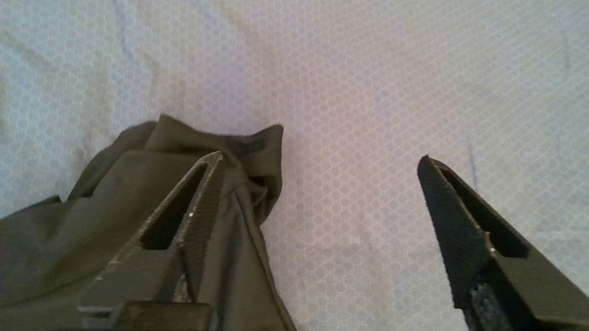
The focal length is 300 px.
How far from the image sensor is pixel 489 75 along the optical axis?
0.27 m

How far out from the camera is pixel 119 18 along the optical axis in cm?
23.7

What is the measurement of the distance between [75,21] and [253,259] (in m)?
0.23

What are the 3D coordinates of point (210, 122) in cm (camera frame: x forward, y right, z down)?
(22.8, -6.5, -3.4)

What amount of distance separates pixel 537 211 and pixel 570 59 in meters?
0.16

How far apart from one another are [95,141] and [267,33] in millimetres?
158

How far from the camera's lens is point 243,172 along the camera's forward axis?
203mm

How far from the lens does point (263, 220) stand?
0.21 m

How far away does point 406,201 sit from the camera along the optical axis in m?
0.23

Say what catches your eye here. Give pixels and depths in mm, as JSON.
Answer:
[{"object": "fabric", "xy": [91, 207], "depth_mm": 179}]

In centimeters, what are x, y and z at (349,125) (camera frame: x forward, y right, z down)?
(23.9, 4.3, -3.3)

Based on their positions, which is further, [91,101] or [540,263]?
[91,101]

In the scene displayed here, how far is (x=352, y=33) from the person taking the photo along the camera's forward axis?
0.860 ft

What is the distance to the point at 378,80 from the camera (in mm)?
253

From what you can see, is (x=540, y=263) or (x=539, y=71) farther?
(x=539, y=71)

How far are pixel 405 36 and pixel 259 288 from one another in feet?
0.81

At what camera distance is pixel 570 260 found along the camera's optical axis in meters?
0.24

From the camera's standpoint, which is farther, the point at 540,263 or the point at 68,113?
the point at 68,113
